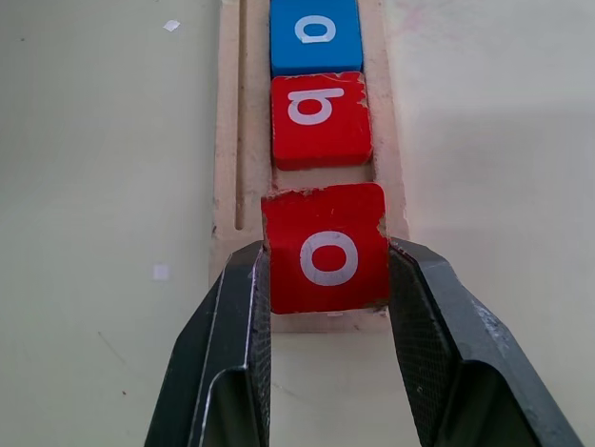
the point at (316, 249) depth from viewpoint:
96 mm.
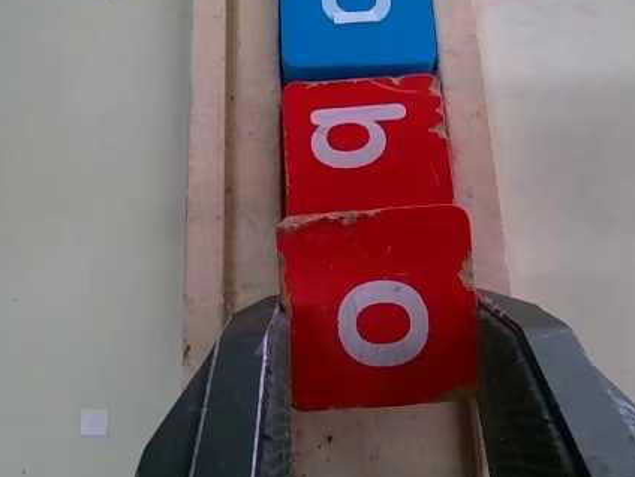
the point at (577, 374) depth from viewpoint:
68 mm.
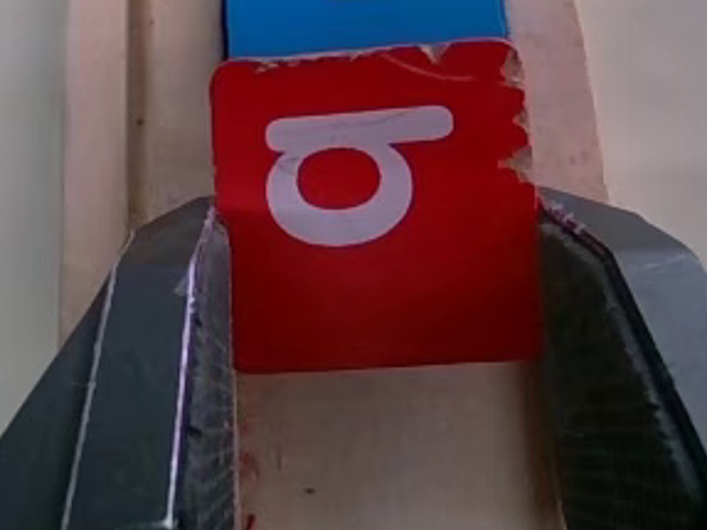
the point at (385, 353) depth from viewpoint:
92 mm.
